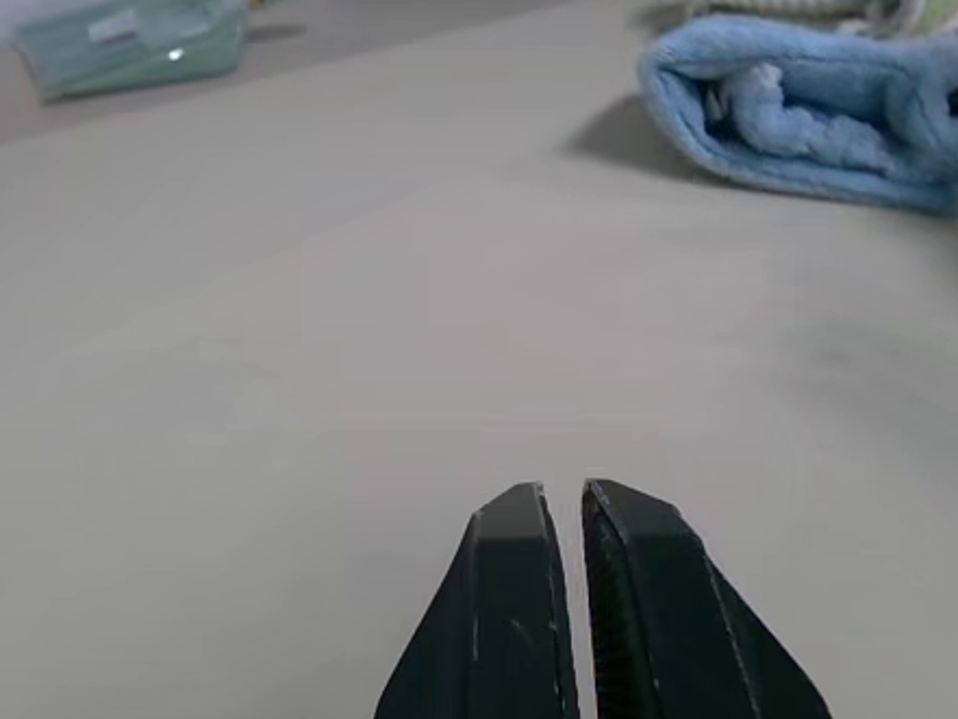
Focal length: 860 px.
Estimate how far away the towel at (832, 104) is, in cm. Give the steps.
Physical size ≈ 6.3 cm
Edge pixels: (828, 197), (836, 36)
Apparent size = √((836 - 828)² + (197 - 36)²) = 161 px
Distance from the camera = focal length × physical size / apparent size = 860 × 6.3 / 161 = 33.7 cm
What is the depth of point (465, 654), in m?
0.067
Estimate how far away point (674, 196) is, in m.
0.353
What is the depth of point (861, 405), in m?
0.233
